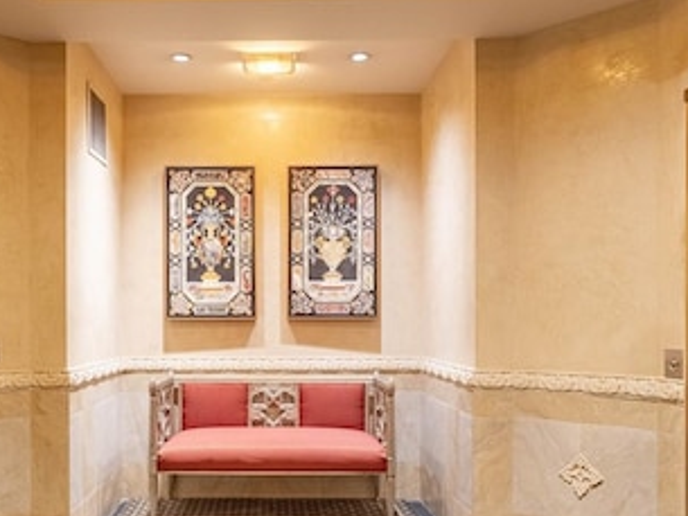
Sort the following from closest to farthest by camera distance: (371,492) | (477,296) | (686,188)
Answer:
(686,188), (477,296), (371,492)

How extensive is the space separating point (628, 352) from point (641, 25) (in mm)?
1713

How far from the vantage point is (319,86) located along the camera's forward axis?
5.44 m

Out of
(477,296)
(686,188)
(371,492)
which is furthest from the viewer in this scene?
(371,492)

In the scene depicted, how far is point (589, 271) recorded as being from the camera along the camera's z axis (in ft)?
12.6

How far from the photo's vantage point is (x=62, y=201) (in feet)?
12.7

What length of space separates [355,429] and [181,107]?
2985mm

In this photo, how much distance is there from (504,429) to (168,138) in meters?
3.47

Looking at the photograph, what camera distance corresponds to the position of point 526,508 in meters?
3.89

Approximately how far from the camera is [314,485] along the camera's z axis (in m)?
5.11

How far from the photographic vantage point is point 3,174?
3.74 meters

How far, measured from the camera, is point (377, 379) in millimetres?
4894

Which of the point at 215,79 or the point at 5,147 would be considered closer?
the point at 5,147

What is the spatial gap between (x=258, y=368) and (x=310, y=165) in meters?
1.72

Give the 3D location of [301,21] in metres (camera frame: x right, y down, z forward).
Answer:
(-0.26, -1.29, 3.83)

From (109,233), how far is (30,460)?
1860 millimetres

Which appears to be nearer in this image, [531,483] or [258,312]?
[531,483]

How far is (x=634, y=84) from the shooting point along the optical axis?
3.79 metres

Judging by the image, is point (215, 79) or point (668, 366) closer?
point (668, 366)

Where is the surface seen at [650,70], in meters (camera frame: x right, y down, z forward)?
(1.56, -0.94, 3.76)

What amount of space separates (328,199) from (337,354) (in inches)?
50.4

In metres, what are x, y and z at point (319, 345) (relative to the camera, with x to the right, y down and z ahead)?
(-0.22, 0.74, 5.45)

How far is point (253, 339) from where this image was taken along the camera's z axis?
5.40 metres
